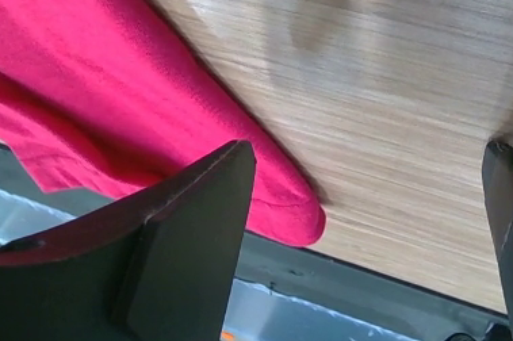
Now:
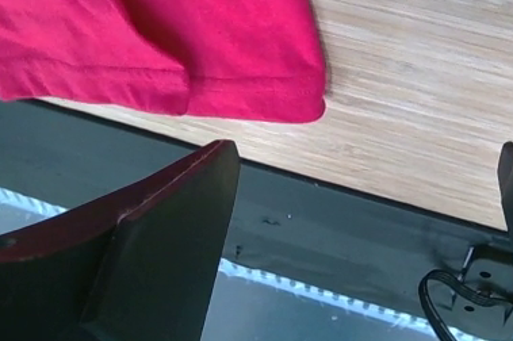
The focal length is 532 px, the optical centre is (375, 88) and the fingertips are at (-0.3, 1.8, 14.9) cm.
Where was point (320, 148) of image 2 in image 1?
[328, 241]
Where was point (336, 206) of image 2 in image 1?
[353, 277]
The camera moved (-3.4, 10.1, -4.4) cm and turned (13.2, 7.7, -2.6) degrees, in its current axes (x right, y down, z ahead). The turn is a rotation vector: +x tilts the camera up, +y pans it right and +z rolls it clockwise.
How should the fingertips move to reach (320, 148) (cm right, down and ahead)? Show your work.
Same point in image 1: (328, 241)
Lens distortion: small
Corrected for the turn = (328, 241) rotated by (-13.2, -7.7, 2.6) degrees = (235, 387)
Shift in y = 387 - 148 = 239 px
Pixels from centre = 387 - 88 = 299 px
Depth = (focal length · move down - pixels from centre · move ahead) / shift = (532 · 10.1 - 299 · (-4.4)) / 239 = (5373.2 - (-1315.6)) / 239 = 6688.8 / 239 = 28.0 cm
Right of the camera = (x - centre x) · depth / focal length = (320 - 375) · 28.0 / 532 = -2.9 cm
Down from the camera = (y - centre y) · depth / focal length = (148 - 88) · 28.0 / 532 = 3.2 cm
Offset = (right, down, depth) - fingertips = (-2.9, 3.2, 28.0) - (-0.3, 1.8, 14.9) = (-2.6, 1.4, 13.1) cm
Is that point where the fingertips would close? no
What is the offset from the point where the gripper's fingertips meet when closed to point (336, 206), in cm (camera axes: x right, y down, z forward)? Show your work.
Same point in image 1: (353, 277)
Lens distortion: small
Corrected for the turn = (353, 277) rotated by (-13.2, -7.7, 2.6) degrees = (260, 432)
Shift in y = 432 - 206 = 226 px
Pixels from centre = 432 - 88 = 344 px
Depth = (focal length · move down - pixels from centre · move ahead) / shift = (532 · 10.1 - 344 · (-4.4)) / 226 = (5373.2 - (-1513.6)) / 226 = 6886.8 / 226 = 30.5 cm
Right of the camera = (x - centre x) · depth / focal length = (336 - 375) · 30.5 / 532 = -2.2 cm
Down from the camera = (y - centre y) · depth / focal length = (206 - 88) · 30.5 / 532 = 6.8 cm
Offset = (right, down, depth) - fingertips = (-2.2, 6.8, 30.5) - (-0.3, 1.8, 14.9) = (-1.9, 5.0, 15.6) cm
Is that point where the fingertips would close? no
